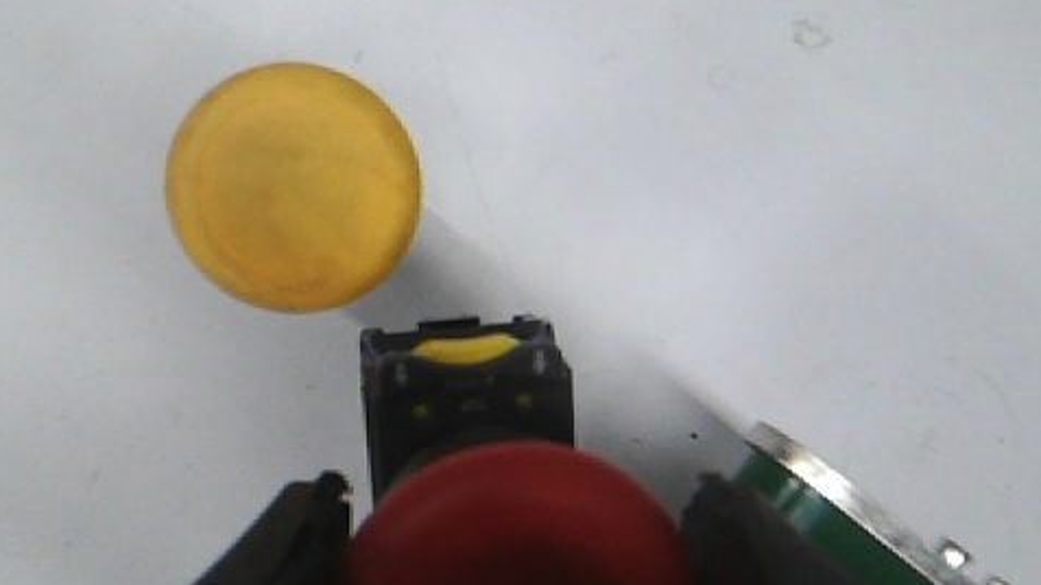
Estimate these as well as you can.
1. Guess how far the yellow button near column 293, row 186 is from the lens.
From the lens, the yellow button near column 293, row 186 is about 16.4 cm away.
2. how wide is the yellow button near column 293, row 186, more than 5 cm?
No
